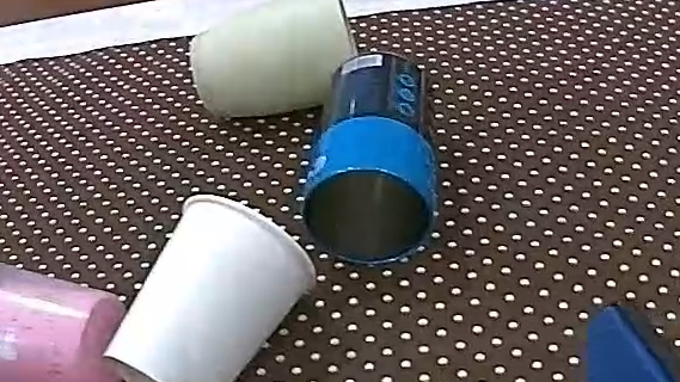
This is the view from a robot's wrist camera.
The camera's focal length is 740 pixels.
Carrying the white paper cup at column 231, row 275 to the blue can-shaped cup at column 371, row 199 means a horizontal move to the right in the frame.
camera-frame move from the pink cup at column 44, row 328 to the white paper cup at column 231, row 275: 87 mm right, 28 mm up and 3 mm forward
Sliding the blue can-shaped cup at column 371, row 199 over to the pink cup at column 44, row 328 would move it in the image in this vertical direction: down.
